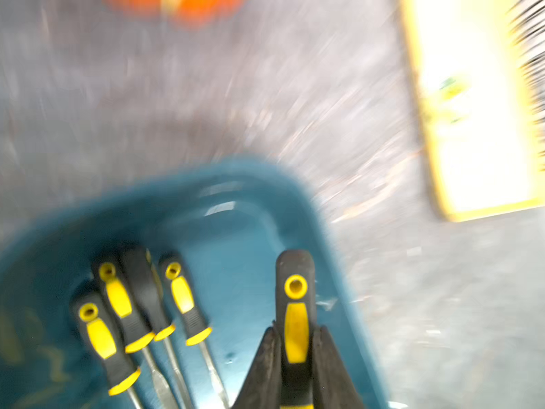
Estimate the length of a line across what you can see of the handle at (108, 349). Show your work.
Real size ≈ 6.2 cm
Opposite edges: (82, 294), (128, 388)
Size in pixels = √((128 − 82)² + (388 − 294)²) = 105 px
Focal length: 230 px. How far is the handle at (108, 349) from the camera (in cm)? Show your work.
Distance = focal length × real size / size in pixels = 230 × 6.2 / 105 = 13.6 cm
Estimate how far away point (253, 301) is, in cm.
19.2
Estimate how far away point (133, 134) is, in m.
0.176
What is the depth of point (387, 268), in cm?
26.1
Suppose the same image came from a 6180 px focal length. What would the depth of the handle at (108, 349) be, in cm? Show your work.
Distance = focal length × real size / size in pixels = 6180 × 6.2 / 105 = 364.9 cm
